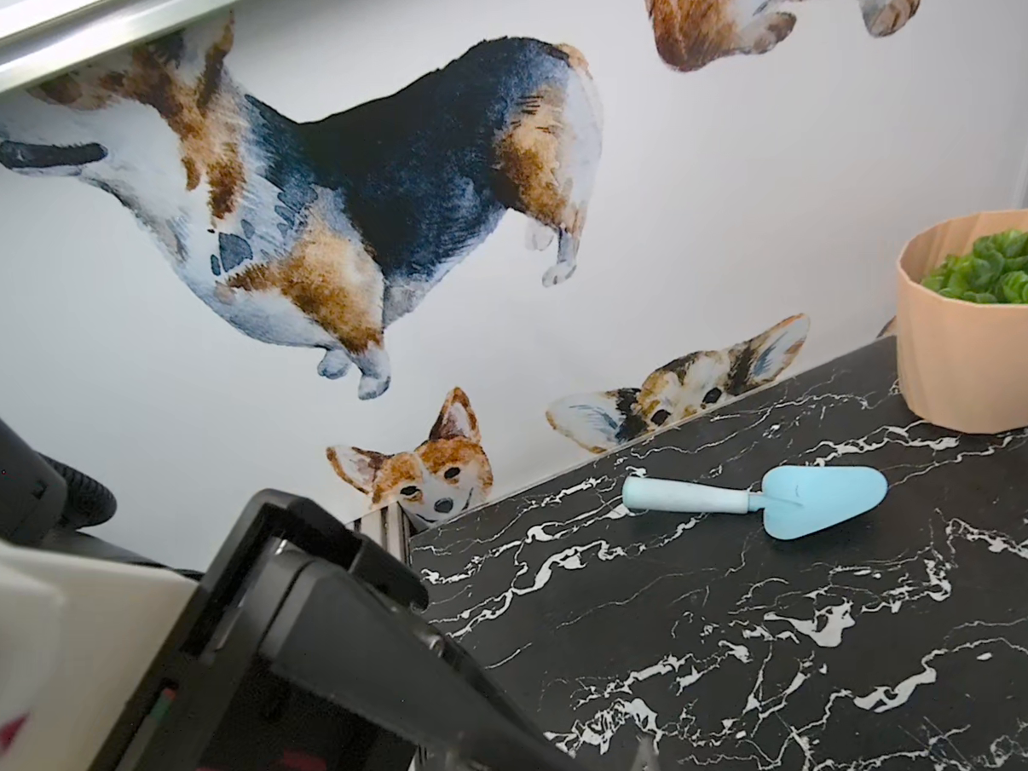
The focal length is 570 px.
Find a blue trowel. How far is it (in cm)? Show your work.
Location: (808, 500)
Endpoints: (623, 502), (880, 502)
Span in pixels = 880 − 623 = 257 px
Actual span ≈ 19.2 cm
Depth = focal length × actual span / span in pixels = 570 × 19.2 / 257 = 42.6 cm
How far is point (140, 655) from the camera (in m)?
0.111
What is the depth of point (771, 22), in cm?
42.7
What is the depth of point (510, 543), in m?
0.515
